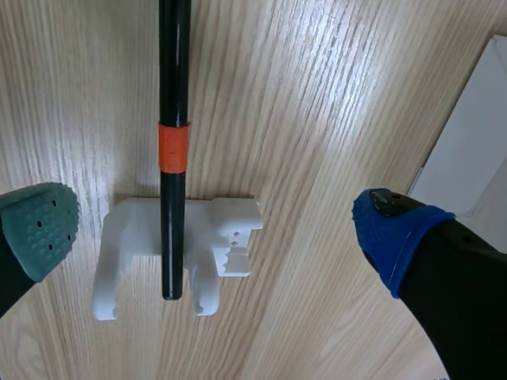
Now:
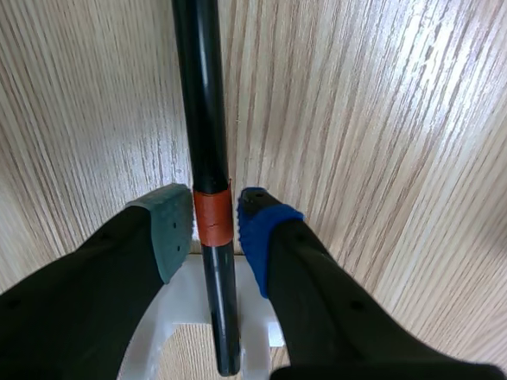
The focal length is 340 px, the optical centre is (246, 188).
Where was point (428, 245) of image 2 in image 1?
[333, 193]
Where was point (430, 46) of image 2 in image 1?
[334, 37]
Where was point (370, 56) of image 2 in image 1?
[296, 39]
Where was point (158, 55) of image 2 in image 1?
[140, 20]
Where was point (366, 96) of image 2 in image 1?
[292, 69]
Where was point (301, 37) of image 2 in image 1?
[248, 20]
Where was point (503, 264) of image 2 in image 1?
hidden
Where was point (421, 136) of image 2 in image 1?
[328, 104]
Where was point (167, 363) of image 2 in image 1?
hidden
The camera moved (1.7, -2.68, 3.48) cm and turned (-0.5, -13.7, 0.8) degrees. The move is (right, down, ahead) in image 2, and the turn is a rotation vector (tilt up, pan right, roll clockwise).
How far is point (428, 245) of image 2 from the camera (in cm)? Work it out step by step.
In image 1: (333, 193)
Lens distortion: small
Corrected for the turn = (333, 193) rotated by (0.5, 13.7, -0.8) degrees = (427, 188)
Shift in y = 188 - 245 = -57 px
Pixels from centre = 188 - 188 = 0 px
Depth = (focal length * move down - pixels from centre * move ahead) / shift = (340 * (-2.68) - 0 * 3.48) / (-57) = (-911.2 - 0) / (-57) = -911.2 / (-57) = 16.0 cm
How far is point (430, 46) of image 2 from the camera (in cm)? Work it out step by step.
In image 1: (334, 37)
Lens distortion: small
Corrected for the turn = (334, 37) rotated by (0.5, 13.7, -0.8) degrees = (427, 16)
Shift in y = 16 - 46 = -30 px
Pixels from centre = 16 - 188 = -172 px
Depth = (focal length * move down - pixels from centre * move ahead) / shift = (340 * (-2.68) - (-172) * 3.48) / (-30) = (-911.2 - (-598.56)) / (-30) = -312.64 / (-30) = 10.4 cm
